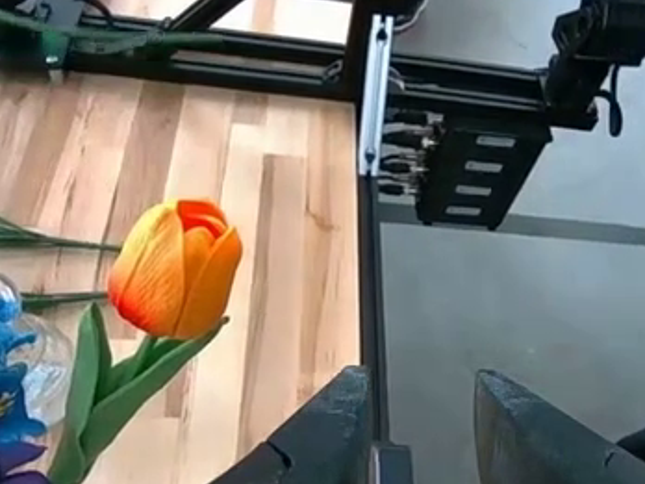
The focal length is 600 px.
- Find the distance between the orange tulip and the camera. Roughly is fine.
- 16 cm
- Operator check: the orange tulip left or right of TCP?
- left
